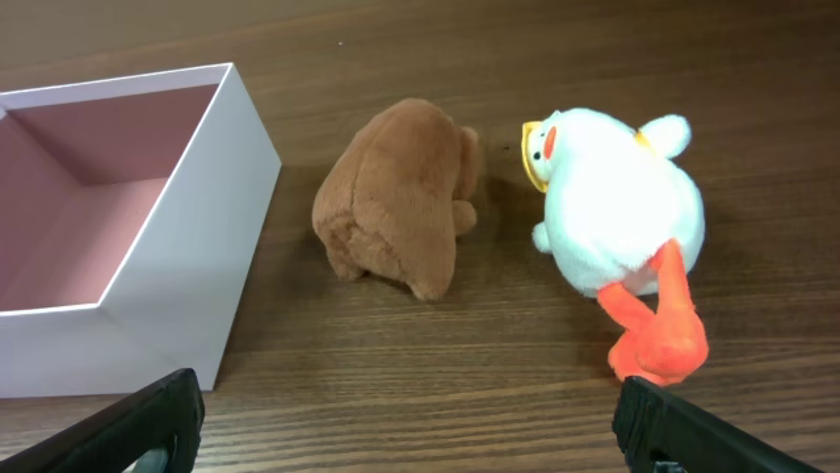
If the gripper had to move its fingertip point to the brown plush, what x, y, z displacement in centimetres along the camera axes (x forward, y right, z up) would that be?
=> (11.6, -1.1, 4.7)
